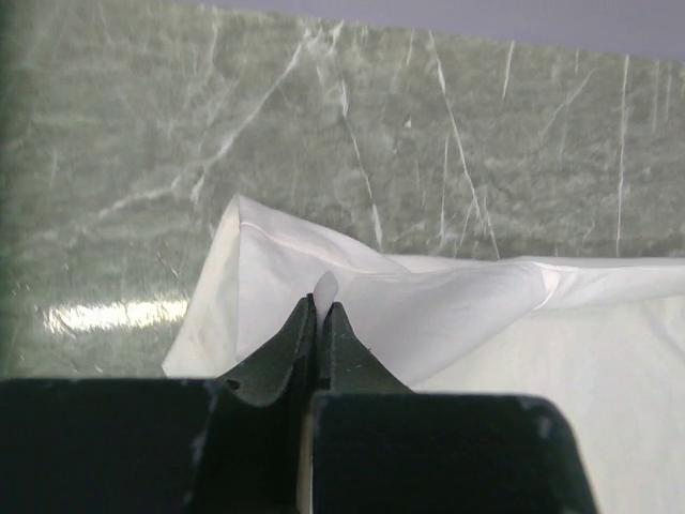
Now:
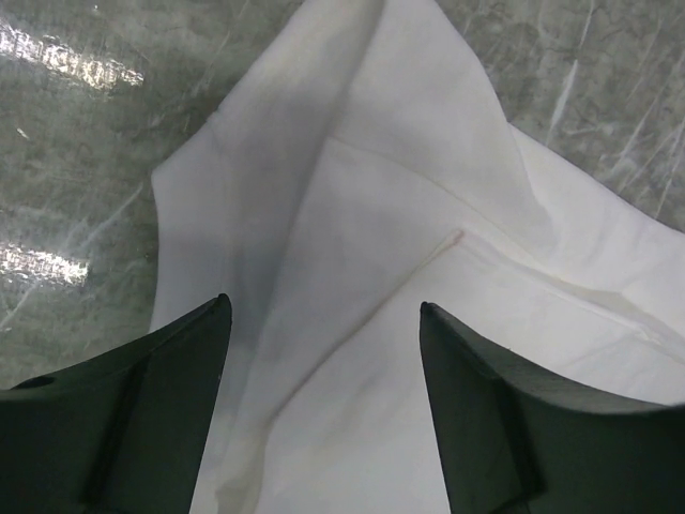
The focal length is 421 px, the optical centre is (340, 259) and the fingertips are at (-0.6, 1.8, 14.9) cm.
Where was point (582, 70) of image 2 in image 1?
[380, 206]
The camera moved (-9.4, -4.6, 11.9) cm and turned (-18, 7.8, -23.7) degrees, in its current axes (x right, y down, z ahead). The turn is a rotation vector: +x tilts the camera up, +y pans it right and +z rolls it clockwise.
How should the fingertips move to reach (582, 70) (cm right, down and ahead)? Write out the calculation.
Match in image 1: (380, 206)
Lens distortion: small
Without the rotation = (380, 206) rotated by (18, -7.8, 23.7) degrees = (373, 77)
Parallax in x = 373 - 582 = -209 px
Pixels from centre = 373 - 340 = 33 px
Depth = (focal length * move right - pixels from centre * move ahead) / parallax = (421 * (-9.4) - 33 * 11.9) / (-209) = (-3957.4 - 392.7) / (-209) = -4350.1 / (-209) = 20.8 cm
Right of the camera ~ 12.1 cm
Down from the camera ~ -9.5 cm
Offset = (right, down, depth) - fingertips = (12.1, -9.5, 20.8) - (-0.6, 1.8, 14.9) = (12.7, -11.3, 5.9) cm
Between the fingers? no
